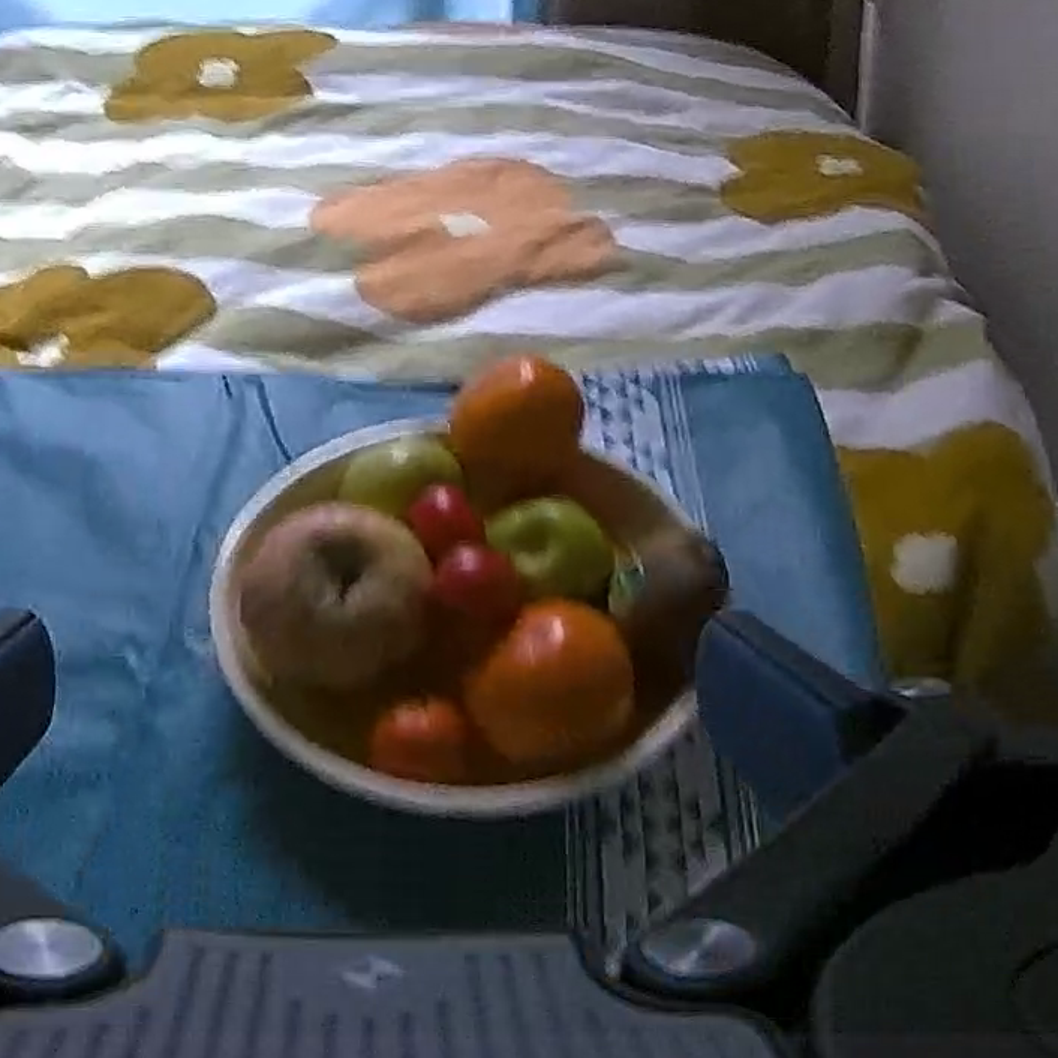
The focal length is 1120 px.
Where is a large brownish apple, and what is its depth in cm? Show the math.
Location: (331, 592)
Edge pixels: (239, 585), (426, 605)
Size in the image = √((426 - 239)² + (605 - 585)²) = 188 px
True size ≈ 6.8 cm
Distance from the camera = focal length × true size / size in the image = 1120 × 6.8 / 188 = 40.5 cm
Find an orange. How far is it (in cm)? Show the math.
Location: (547, 694)
Edge pixels: (503, 757), (613, 625)
Size in the image = √((613 - 503)² + (757 - 625)²) = 172 px
True size ≈ 6.0 cm
Distance from the camera = focal length × true size / size in the image = 1120 × 6.0 / 172 = 39.1 cm
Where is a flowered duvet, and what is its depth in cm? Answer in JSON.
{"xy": [423, 200], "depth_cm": 111.7}
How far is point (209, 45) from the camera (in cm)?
143.1
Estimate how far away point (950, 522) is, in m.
0.708
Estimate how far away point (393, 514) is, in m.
0.451
